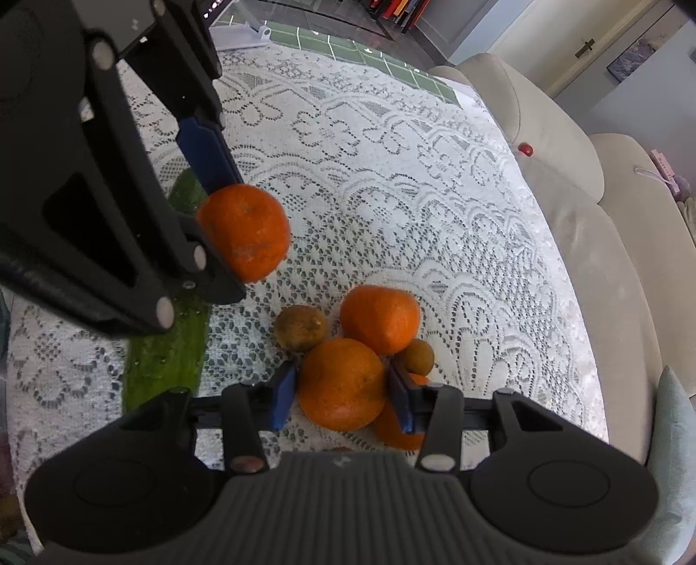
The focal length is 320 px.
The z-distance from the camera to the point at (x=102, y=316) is 5.0 cm.
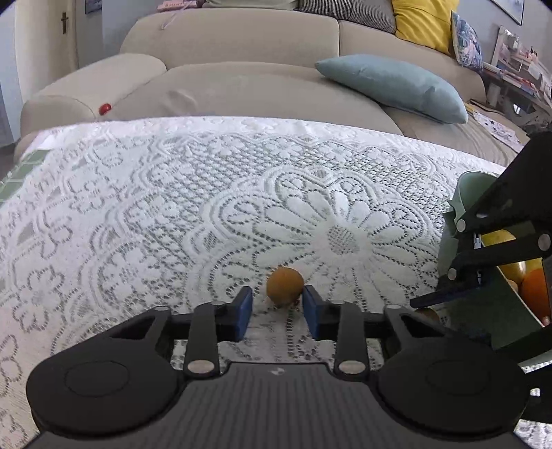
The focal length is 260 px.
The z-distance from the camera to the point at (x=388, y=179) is 30.5 cm.
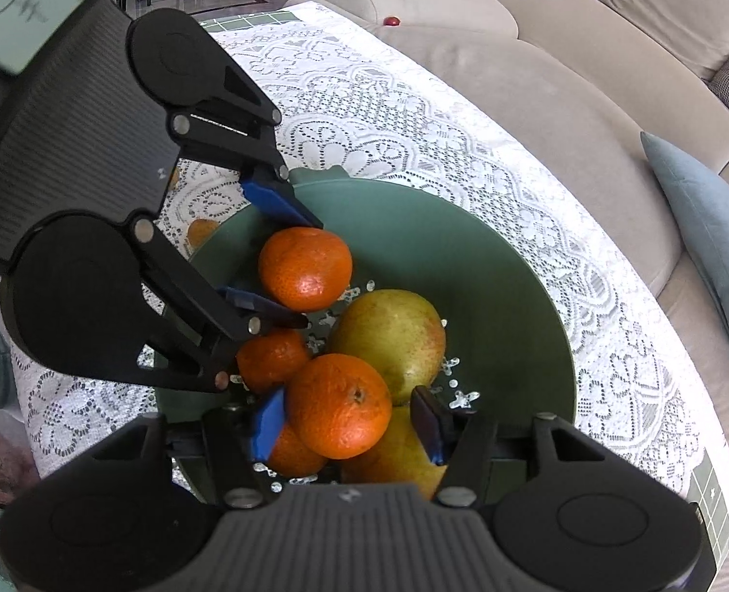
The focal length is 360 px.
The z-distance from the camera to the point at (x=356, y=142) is 33.5 cm.
